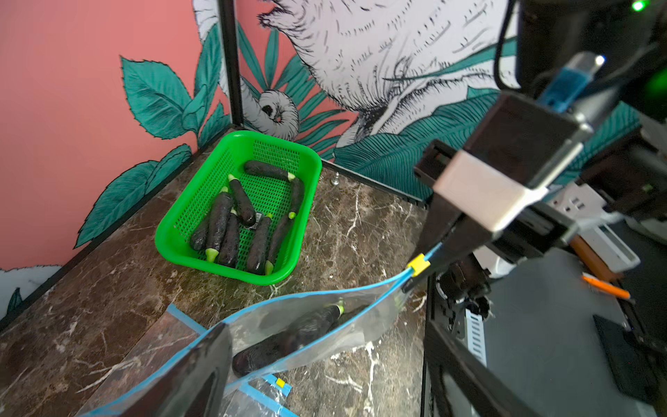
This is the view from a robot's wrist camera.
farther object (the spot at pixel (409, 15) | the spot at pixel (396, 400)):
The spot at pixel (409, 15).
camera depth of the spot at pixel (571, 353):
53.4cm.
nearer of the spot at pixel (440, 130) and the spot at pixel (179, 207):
The spot at pixel (179, 207).
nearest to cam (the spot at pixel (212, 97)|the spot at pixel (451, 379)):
The spot at pixel (451, 379).
